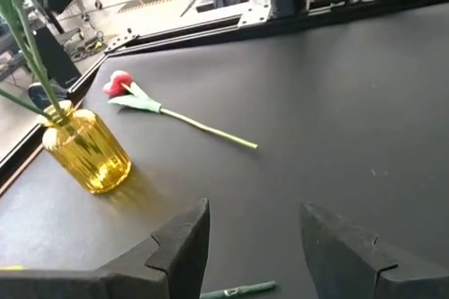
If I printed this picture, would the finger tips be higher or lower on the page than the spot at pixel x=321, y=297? The finger tips are higher in the picture.
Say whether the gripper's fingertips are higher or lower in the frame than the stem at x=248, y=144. In the frame, the gripper's fingertips appear lower than the stem at x=248, y=144.
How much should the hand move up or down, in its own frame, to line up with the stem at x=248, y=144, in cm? The up/down move of the end effector in its own frame that lines it up with the stem at x=248, y=144 is 2.9 centimeters down.
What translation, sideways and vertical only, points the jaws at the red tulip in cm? The offset is 19.9 centimeters left and 1.0 centimeters up.
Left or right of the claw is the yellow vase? I'm going with left.
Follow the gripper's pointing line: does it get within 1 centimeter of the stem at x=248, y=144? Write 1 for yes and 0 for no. 0
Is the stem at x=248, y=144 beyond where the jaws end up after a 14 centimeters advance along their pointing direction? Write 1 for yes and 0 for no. 1
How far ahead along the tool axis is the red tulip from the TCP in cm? Estimated 38.2 centimeters.
